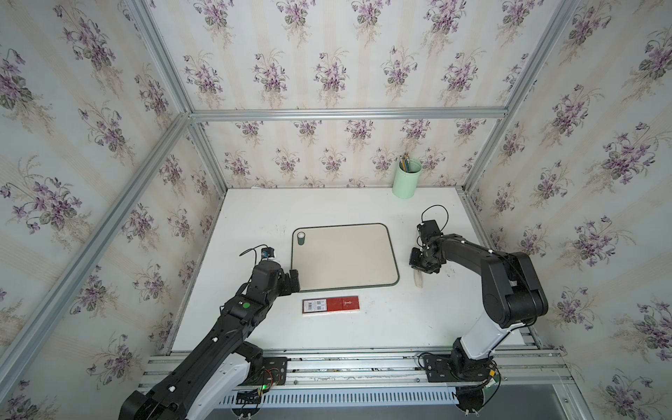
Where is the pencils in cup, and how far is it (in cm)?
(404, 163), 110.9 cm
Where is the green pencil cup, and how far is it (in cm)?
(405, 185), 114.4 cm
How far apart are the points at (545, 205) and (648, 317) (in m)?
0.38
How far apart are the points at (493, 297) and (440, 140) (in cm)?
77.9
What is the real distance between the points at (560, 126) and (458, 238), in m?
0.51
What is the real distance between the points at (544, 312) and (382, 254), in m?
0.56
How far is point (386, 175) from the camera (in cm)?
123.0
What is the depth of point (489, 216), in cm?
112.2
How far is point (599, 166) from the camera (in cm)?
68.7
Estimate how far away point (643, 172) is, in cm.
59.5
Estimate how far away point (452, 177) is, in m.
1.25
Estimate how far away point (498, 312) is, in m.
0.49
